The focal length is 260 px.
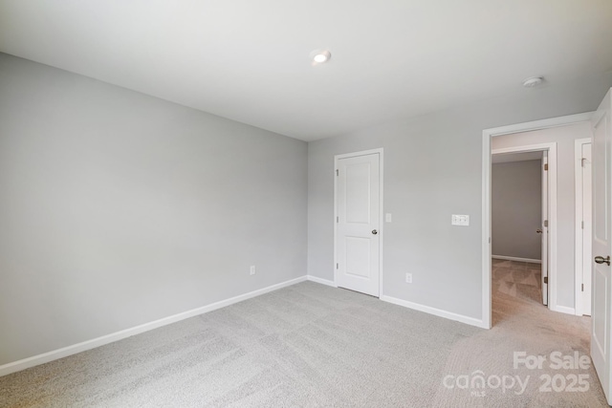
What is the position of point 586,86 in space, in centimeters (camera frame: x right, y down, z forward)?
(245, -103, 225)

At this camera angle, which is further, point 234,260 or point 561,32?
point 234,260

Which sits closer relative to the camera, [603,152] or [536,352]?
[603,152]

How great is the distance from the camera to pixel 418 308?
3205mm

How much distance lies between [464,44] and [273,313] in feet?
10.2

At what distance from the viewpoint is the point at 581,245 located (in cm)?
308

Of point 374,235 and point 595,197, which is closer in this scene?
point 595,197

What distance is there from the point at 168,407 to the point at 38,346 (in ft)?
4.48

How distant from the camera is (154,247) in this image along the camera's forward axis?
2711 mm

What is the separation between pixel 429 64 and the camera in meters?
2.06

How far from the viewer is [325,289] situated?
12.9ft

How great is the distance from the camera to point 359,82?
238 cm

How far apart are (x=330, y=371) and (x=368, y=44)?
2444 millimetres

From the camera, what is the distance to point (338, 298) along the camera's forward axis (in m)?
3.58

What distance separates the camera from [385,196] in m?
3.54

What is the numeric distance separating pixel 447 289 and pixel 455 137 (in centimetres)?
176

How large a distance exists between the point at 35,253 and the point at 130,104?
1522 millimetres

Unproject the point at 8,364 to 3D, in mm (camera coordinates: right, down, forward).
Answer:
(-2267, 1222, 1965)

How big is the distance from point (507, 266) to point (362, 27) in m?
6.17

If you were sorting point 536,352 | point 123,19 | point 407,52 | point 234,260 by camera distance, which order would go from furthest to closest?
point 234,260
point 536,352
point 407,52
point 123,19

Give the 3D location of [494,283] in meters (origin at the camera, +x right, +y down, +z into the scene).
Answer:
(3.20, 1.35, 4.38)

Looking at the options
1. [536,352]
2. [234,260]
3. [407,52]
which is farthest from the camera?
[234,260]

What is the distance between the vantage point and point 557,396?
1.74m
